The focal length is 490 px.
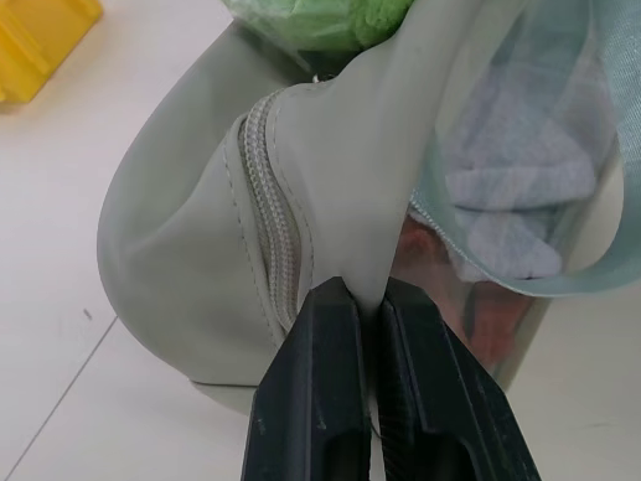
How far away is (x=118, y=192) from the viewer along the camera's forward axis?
0.12 m

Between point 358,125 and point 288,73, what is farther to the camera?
point 288,73

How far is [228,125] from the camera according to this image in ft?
0.41

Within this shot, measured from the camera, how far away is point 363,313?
0.09 meters

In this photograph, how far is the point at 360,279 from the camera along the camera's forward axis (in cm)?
8.9

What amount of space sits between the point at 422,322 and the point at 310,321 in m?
0.02

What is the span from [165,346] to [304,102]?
0.07 m

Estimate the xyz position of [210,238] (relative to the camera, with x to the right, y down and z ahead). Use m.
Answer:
(-0.025, 0.000, 0.109)

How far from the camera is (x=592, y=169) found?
0.20m

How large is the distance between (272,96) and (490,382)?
0.07 meters

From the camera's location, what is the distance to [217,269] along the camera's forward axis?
113 millimetres

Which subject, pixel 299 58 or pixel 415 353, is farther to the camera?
pixel 299 58

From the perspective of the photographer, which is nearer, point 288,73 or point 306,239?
point 306,239

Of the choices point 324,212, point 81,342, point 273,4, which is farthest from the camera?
point 81,342

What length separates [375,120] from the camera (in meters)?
0.09

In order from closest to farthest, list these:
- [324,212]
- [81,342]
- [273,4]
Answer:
[324,212] → [273,4] → [81,342]

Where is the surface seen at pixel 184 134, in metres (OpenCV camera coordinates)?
(-0.034, -0.026, 0.123)

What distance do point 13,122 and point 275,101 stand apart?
435mm

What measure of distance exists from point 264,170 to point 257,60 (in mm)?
45

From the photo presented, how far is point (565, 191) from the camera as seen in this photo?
0.20 m

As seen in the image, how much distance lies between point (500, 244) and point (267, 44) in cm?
11.3

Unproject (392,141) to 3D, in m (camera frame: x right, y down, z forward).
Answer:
(0.013, -0.018, 0.089)

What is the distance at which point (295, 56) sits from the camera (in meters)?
0.13
